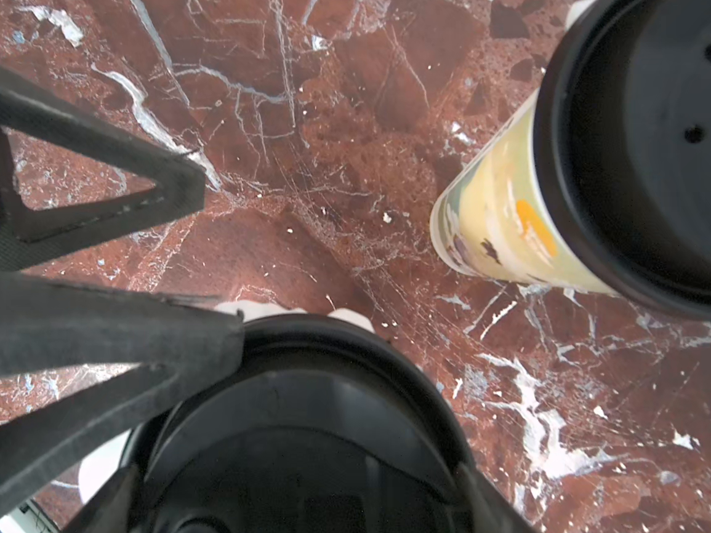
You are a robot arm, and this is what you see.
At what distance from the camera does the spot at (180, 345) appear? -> 8.0 cm
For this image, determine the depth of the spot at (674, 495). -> 29.0 cm
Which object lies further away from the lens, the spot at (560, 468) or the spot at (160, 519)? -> the spot at (560, 468)
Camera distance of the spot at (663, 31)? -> 10.0 cm
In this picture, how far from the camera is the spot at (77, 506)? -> 25.6 cm
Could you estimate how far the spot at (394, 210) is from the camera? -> 28.3 cm
